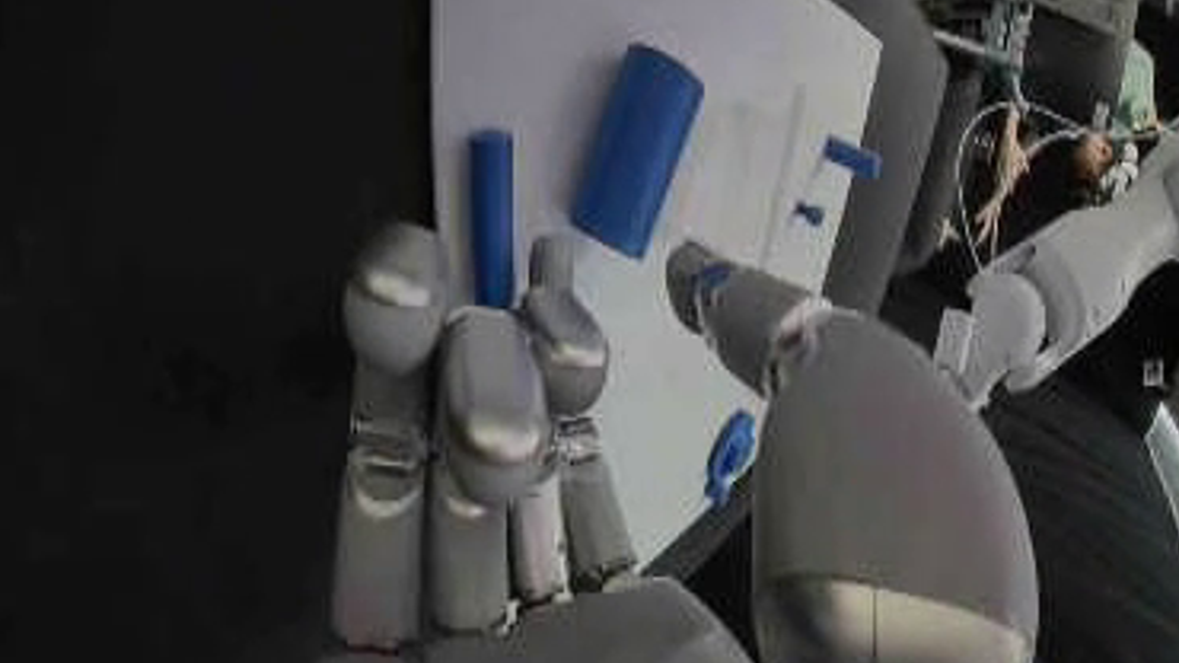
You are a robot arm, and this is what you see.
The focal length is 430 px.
### would the cylinder be more than 5 centimeters across
Answer yes or no.
No

### Camera-to-cylinder range, in centimeters?
14.9

